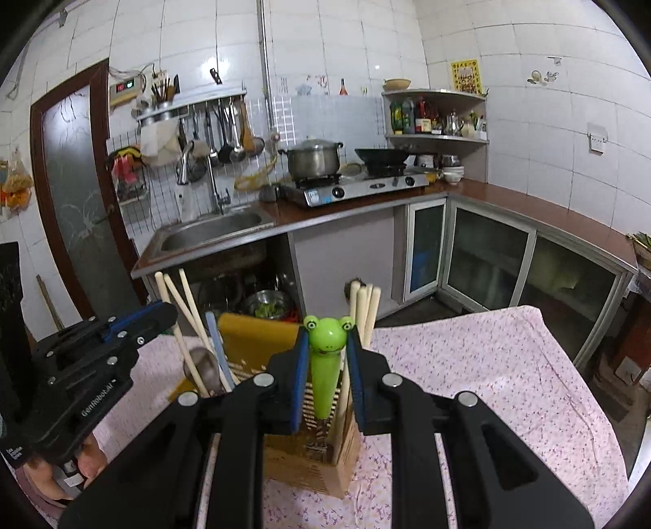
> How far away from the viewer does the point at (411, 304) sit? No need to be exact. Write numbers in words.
One hundred fifty-one centimetres.
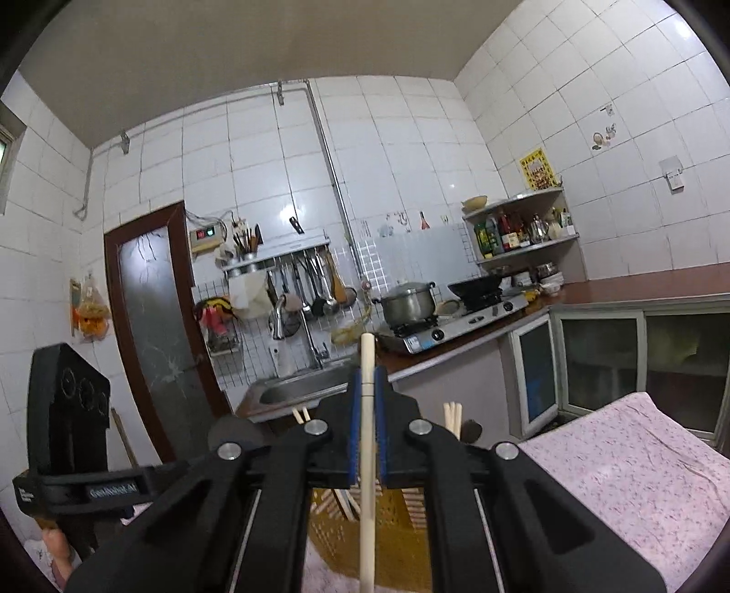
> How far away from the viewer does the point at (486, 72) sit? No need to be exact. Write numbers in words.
One hundred fifty-four centimetres.
